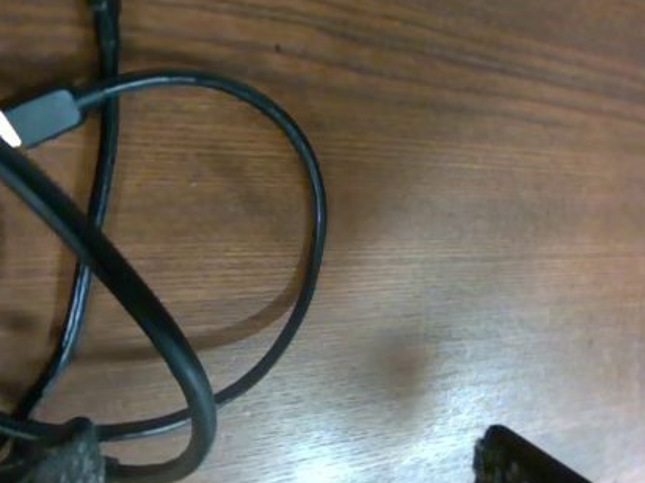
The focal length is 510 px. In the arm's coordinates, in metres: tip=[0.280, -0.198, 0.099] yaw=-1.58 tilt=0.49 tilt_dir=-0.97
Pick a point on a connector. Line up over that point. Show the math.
Connector: pixel (44, 116)
Spot straight below the gripper: (178, 307)
Gap right in the picture ≈ -0.042 m
Gap up in the picture ≈ 0.068 m
Picture right, in the arm's axes = (cos(yaw), sin(yaw)) = (cos(-1.58), sin(-1.58)) = (-0.009, -1.000)
Picture up, in the arm's axes = (-sin(yaw), cos(yaw)) = (1.000, -0.009)
Move = gap right × picture right + gap up × picture up = -0.042 × (-0.009, -1.000) + 0.068 × (1.000, -0.009) = (0.068, 0.041) m
Target = tip + move = (0.280, -0.198) + (0.068, 0.041) = (0.348, -0.157) m
Distance to move = √(0.068² + 0.041²) = 0.079 m
Lined up already (within 0.02 m)? 0.079 ≥ 0.02, so no
